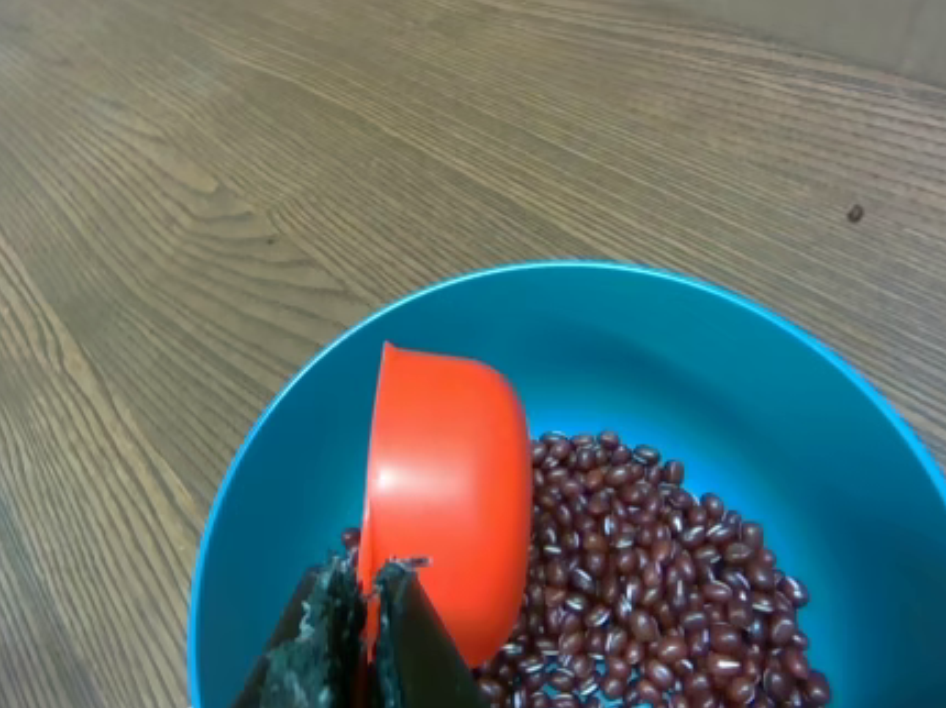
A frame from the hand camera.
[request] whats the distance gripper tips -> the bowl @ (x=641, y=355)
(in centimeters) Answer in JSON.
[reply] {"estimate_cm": 13.8}
